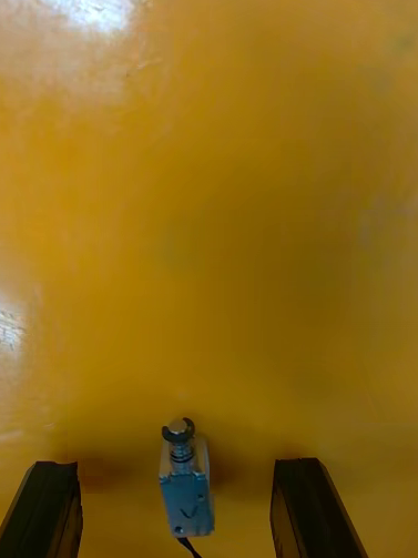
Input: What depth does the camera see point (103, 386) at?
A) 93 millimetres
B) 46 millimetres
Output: A
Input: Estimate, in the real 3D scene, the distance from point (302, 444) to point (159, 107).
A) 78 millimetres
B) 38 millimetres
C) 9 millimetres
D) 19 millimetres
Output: A
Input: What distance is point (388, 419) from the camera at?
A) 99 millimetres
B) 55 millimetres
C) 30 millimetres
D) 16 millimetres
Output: A
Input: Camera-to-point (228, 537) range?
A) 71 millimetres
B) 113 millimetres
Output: B
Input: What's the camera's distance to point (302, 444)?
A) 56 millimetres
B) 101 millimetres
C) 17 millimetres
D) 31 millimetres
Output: B
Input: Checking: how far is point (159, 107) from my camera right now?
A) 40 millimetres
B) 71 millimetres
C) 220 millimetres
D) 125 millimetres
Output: B
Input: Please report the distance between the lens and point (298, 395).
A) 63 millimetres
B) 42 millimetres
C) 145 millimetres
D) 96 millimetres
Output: D
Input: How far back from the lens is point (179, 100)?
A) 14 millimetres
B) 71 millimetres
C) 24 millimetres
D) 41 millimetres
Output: B
